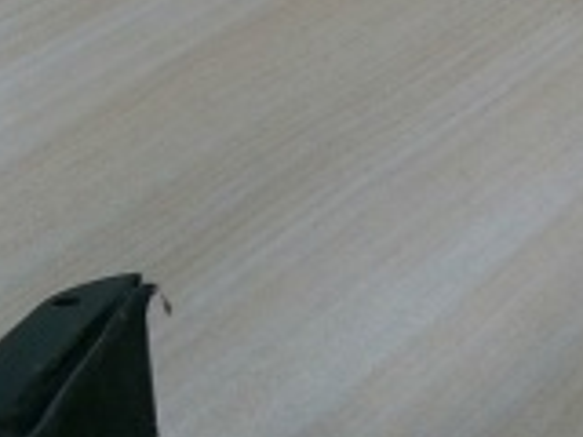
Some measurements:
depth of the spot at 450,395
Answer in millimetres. It's 130 mm away.
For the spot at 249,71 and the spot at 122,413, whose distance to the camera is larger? Probably the spot at 249,71.
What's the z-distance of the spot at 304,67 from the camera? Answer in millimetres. The camera is 171 mm from the spot at 304,67.
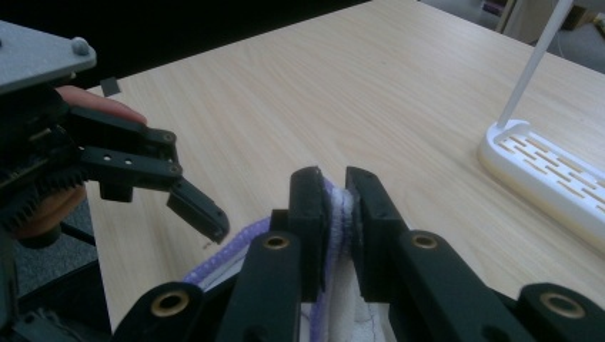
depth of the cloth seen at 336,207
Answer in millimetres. It's 89 mm away.
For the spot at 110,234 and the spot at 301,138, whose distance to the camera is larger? Probably the spot at 301,138.
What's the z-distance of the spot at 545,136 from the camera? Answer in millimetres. The camera is 325 mm from the spot at 545,136.
